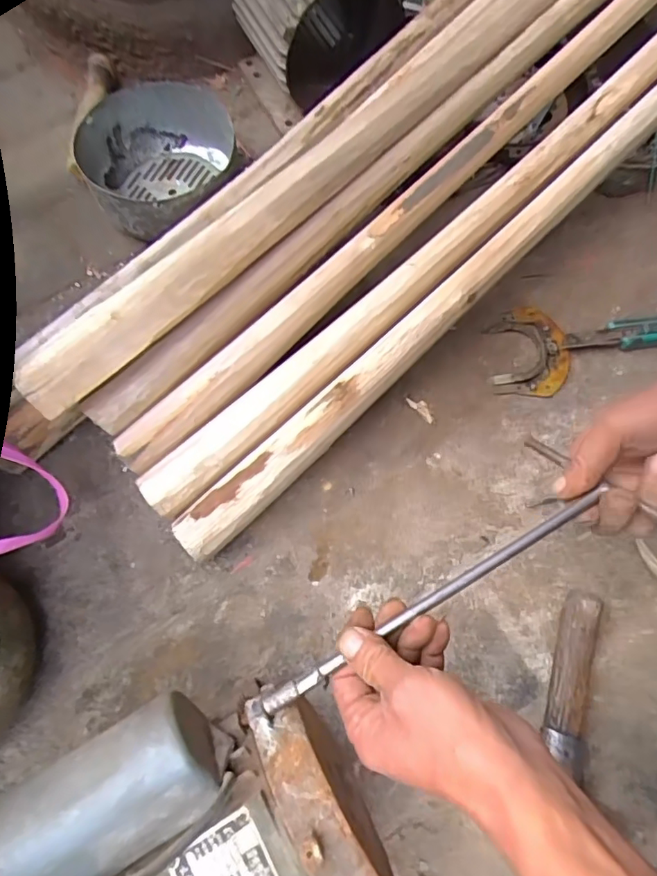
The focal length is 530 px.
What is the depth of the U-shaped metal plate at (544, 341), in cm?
57.4
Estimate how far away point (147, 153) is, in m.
0.596
